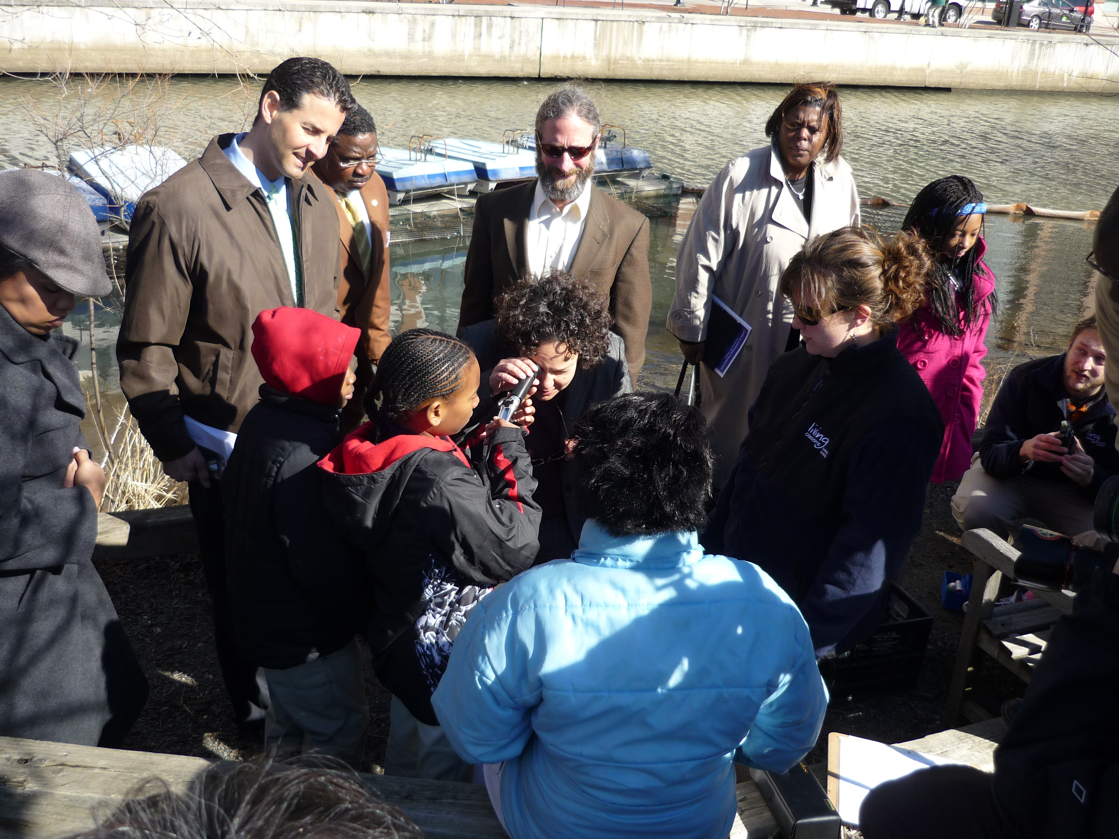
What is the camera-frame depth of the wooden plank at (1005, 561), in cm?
277.3
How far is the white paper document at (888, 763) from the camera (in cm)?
225.4
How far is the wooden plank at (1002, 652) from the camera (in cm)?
294.3
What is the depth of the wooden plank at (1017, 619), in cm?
304.3
